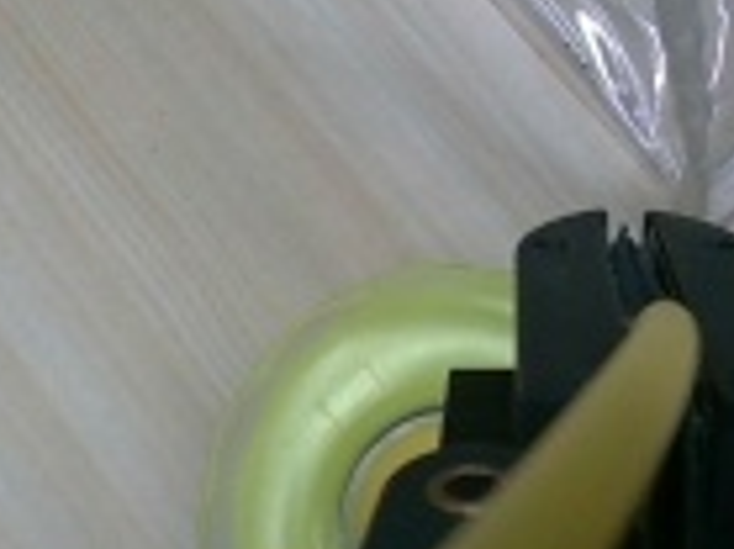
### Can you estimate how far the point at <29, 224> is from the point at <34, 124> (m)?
0.024 metres.

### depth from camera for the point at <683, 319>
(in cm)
9.1 centimetres.

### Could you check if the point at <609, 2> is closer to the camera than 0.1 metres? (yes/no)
No.

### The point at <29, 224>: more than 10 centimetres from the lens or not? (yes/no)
Yes.

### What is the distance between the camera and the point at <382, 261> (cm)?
25.7 centimetres.

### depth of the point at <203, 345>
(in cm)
25.5 centimetres.

